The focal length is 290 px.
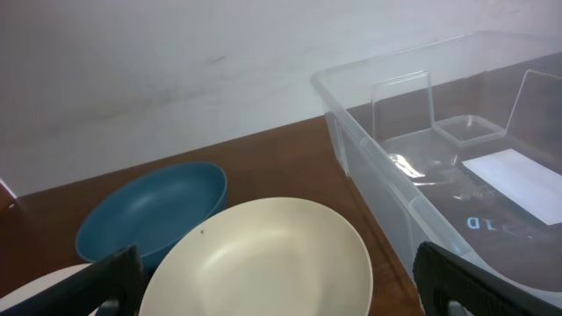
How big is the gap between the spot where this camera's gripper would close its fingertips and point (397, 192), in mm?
110

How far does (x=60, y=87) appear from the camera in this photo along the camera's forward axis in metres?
0.53

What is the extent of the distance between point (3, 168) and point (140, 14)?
1.420 feet

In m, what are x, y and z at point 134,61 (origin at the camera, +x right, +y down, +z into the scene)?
(-0.272, -0.180, 0.522)

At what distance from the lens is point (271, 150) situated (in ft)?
1.77

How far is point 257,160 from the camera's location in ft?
1.71

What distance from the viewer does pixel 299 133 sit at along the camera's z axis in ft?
1.89

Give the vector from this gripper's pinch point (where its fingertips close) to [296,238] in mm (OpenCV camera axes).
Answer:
(17, 55, 223)

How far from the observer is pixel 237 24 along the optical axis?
0.52m

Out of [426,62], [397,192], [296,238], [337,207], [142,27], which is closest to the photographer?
[397,192]

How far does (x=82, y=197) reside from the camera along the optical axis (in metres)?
0.55

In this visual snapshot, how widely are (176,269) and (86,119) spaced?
0.44 m

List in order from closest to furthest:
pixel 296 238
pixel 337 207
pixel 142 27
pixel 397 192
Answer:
pixel 397 192, pixel 296 238, pixel 337 207, pixel 142 27

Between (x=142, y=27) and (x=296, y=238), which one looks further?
(x=142, y=27)

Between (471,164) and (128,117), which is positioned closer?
(471,164)

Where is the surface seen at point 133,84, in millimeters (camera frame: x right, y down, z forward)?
(-283, -141, 541)

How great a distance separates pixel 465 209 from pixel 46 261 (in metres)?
0.56

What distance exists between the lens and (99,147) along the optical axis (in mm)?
589

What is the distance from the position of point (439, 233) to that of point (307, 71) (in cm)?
48.6

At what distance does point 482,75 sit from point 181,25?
1.652 feet

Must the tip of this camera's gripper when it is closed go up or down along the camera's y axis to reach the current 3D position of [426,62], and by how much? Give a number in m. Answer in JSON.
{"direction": "up", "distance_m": 0.179}

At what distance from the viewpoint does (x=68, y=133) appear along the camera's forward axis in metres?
0.57

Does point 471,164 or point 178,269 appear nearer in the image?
point 178,269

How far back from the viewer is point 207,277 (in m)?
0.30

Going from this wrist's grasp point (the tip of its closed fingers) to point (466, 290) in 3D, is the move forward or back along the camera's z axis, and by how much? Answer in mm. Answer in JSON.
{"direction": "back", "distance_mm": 25}

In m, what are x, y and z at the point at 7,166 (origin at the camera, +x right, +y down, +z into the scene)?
(-0.564, 0.016, 0.579)

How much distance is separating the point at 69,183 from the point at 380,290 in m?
0.66
